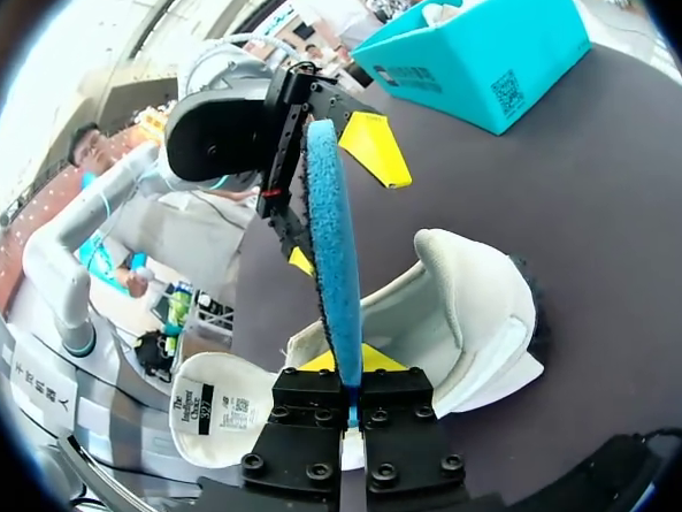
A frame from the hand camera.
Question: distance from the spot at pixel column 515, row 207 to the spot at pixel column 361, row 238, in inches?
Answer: 7.7

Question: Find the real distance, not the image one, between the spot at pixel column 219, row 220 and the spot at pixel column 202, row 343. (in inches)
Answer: 55.5

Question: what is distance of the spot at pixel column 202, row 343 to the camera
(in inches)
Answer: 67.8

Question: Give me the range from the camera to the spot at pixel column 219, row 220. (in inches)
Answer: 34.1

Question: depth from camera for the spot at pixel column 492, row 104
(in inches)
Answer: 7.0

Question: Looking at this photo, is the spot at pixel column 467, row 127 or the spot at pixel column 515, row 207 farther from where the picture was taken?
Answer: spot at pixel column 467, row 127

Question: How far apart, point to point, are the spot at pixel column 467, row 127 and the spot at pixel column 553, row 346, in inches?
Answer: 10.7

